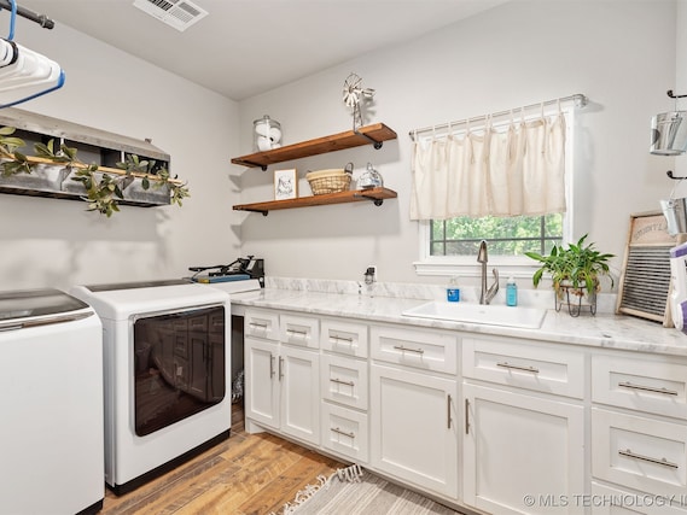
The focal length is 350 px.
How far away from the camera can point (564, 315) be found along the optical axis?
1.73 m

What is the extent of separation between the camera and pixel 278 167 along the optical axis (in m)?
3.11

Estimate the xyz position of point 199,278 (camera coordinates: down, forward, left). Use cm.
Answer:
(15, 268, 107)

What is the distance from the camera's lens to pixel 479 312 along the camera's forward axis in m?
2.02

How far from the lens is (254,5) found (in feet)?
6.90

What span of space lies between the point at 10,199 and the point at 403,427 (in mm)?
2522

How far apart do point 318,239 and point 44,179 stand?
66.5 inches

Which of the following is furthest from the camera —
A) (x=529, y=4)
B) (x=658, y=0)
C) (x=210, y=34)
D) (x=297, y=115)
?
(x=297, y=115)

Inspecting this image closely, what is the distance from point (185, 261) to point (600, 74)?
10.1 ft

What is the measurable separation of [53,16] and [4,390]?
2.17 m

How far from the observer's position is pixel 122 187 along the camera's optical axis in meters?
2.29

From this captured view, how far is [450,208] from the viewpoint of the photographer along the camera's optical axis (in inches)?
85.7

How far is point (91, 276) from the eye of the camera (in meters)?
2.44

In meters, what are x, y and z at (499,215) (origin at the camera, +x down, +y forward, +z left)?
(-0.24, 2.01, -0.91)

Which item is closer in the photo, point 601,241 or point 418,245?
point 601,241

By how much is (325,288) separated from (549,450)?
1788mm

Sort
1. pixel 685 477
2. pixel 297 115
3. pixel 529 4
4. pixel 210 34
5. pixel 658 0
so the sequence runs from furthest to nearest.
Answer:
pixel 297 115 → pixel 210 34 → pixel 529 4 → pixel 658 0 → pixel 685 477

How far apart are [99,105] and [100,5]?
0.61m

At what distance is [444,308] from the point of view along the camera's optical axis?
2146 mm

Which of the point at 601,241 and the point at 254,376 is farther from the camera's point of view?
the point at 254,376

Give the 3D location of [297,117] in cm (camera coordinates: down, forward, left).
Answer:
(-118, 298, 38)

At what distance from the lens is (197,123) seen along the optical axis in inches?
121
